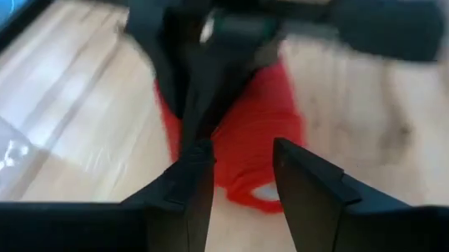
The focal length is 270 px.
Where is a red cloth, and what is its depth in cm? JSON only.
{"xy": [261, 119], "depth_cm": 14.0}
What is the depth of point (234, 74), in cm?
12.8
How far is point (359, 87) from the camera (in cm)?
18.5
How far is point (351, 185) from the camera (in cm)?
6.5
